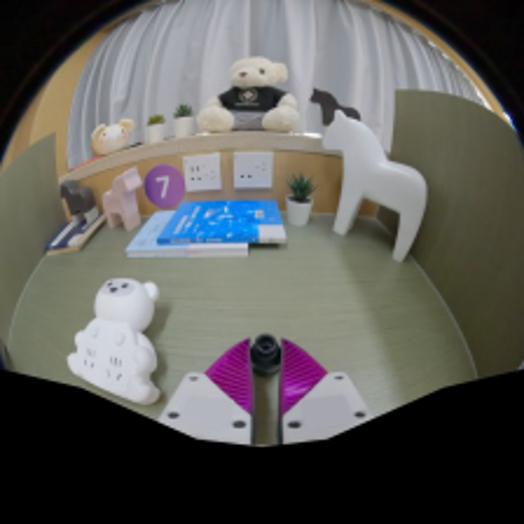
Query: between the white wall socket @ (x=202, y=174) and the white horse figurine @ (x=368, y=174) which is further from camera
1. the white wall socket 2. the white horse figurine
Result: 1.
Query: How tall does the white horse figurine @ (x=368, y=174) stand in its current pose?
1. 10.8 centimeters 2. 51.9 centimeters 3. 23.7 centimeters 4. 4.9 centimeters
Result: 3.
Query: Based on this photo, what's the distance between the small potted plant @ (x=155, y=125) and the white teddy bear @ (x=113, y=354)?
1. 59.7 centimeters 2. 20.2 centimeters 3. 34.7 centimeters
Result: 1.
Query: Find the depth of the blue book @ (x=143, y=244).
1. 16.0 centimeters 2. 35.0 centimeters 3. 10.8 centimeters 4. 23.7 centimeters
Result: 2.
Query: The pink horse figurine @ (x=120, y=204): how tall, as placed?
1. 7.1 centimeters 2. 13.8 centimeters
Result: 2.
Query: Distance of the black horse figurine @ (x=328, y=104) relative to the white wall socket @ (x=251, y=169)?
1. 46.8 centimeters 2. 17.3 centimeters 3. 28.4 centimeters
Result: 3.
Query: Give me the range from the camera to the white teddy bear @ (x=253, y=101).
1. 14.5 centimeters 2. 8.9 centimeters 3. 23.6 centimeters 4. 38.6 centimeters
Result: 4.
